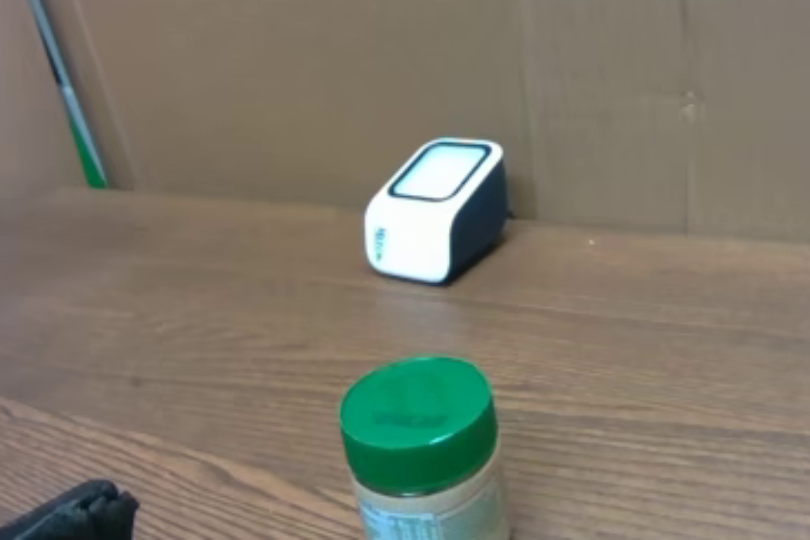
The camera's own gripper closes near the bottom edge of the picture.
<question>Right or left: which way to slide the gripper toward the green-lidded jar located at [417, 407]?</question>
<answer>left</answer>
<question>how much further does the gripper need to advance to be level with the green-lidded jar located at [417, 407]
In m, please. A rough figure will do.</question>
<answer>0.18</answer>
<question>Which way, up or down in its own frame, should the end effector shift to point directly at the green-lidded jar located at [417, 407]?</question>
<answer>down</answer>
